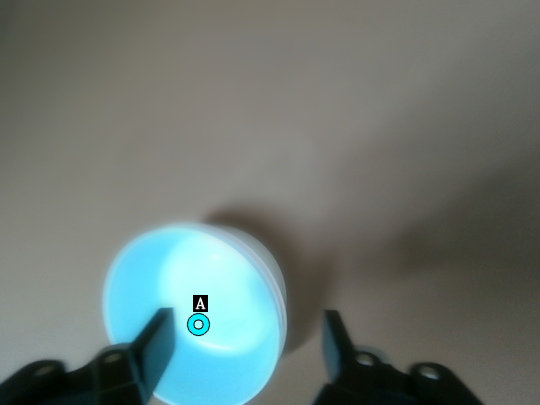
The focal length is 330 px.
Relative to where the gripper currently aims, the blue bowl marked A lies 4.3 cm to the left and 3.9 cm down.
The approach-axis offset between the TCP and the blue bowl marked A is 7.5 cm.
